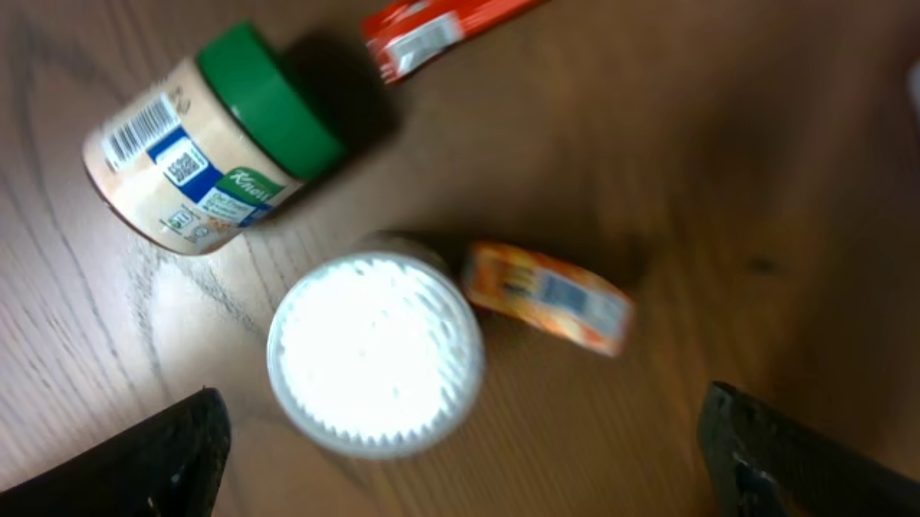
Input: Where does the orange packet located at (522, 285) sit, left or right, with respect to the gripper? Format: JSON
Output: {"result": "right"}
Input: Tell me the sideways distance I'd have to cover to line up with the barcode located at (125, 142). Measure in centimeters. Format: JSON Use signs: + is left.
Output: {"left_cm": 12.2}
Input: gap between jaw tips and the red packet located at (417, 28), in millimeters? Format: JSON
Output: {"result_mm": 191}
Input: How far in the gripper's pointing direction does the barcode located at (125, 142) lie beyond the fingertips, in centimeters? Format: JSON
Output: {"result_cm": 9.9}
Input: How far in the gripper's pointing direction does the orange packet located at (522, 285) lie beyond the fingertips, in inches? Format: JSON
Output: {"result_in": 4.3}
